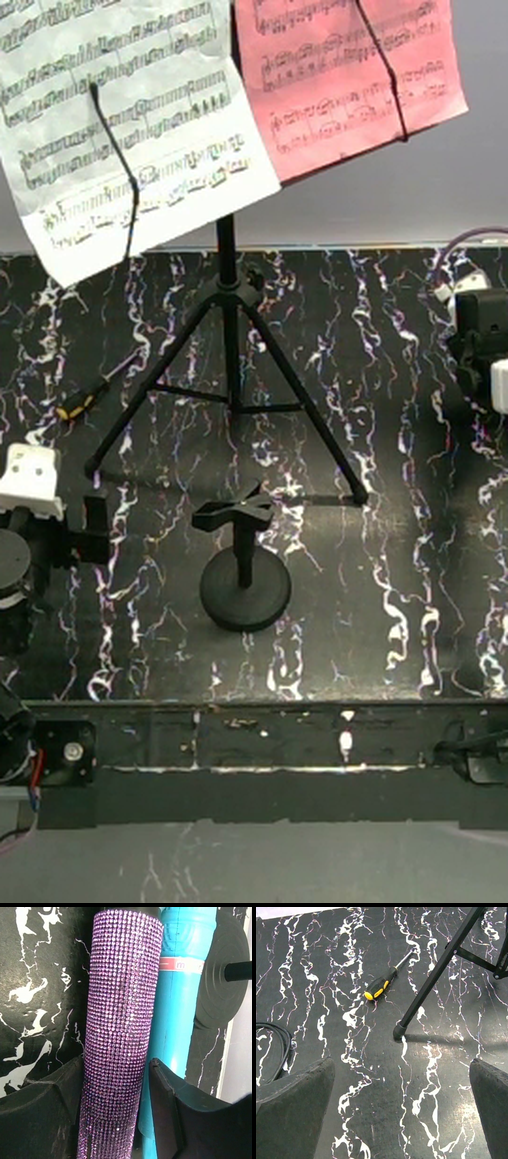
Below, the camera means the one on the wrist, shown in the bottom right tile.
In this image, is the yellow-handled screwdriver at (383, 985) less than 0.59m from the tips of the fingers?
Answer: yep
